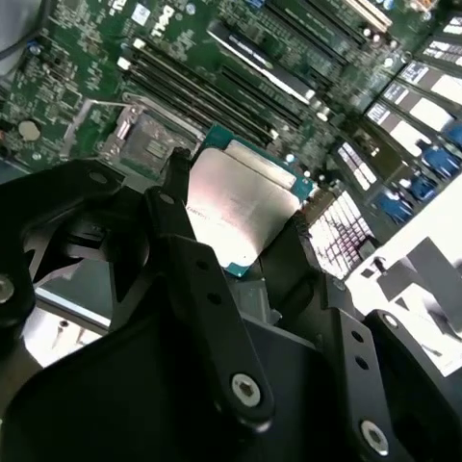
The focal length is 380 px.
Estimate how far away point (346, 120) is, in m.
0.350
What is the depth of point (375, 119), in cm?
35.2
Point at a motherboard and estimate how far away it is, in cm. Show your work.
Location: (125, 81)
Edge pixels: (12, 90), (381, 90)
Span in the image = 381 − 12 = 369 px
Actual span ≈ 33.7 cm
Distance = focal length × actual span / span in the image = 380 × 33.7 / 369 = 34.7 cm
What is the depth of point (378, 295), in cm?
49.0
